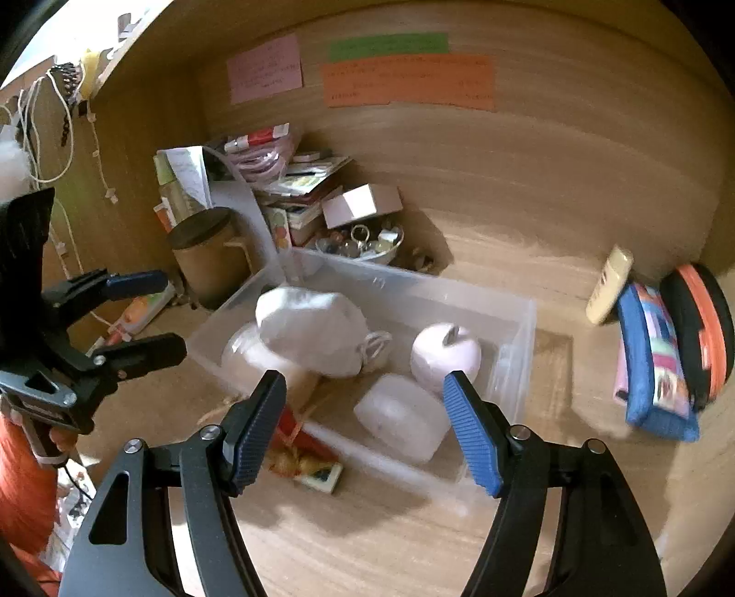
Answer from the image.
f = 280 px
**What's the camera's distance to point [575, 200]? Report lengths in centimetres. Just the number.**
23.5

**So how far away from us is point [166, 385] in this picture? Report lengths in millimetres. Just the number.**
265

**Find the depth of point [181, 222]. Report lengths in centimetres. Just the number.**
31.5

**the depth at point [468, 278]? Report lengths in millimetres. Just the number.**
352

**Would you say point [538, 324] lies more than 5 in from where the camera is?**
yes

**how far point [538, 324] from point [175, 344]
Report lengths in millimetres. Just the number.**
337

